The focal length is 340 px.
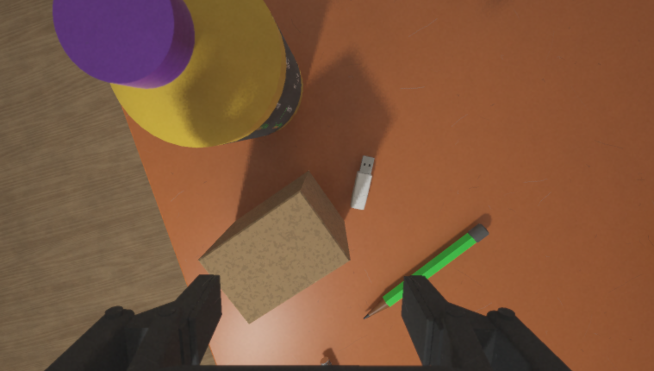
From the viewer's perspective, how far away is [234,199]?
0.826 feet

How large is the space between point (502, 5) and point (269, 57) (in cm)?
18.6

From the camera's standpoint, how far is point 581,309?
0.873 ft

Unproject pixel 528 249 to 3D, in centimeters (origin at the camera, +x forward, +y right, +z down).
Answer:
(25.8, 15.1, 4.8)

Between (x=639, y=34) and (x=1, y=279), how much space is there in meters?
1.626

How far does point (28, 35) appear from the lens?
38.07 inches

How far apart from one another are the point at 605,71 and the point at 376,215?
181mm

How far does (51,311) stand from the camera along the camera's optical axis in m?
1.126

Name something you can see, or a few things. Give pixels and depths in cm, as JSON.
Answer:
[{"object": "pencil", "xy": [433, 266], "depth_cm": 25.0}, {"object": "bottle", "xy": [159, 47], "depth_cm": 8.2}, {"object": "plug", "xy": [362, 183], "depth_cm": 23.9}, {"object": "box", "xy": [278, 248], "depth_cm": 18.0}]

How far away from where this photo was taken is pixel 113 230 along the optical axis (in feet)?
3.521

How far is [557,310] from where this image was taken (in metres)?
0.266

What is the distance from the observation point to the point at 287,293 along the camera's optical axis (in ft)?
0.604

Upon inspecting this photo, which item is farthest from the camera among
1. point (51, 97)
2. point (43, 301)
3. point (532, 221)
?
point (43, 301)

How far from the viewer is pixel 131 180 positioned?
1043 millimetres

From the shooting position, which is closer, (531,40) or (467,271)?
(531,40)

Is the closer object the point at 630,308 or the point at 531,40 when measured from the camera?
the point at 531,40

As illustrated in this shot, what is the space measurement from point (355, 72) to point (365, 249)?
0.423 feet

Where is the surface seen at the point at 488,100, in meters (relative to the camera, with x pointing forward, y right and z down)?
(0.238, 0.112, -0.059)
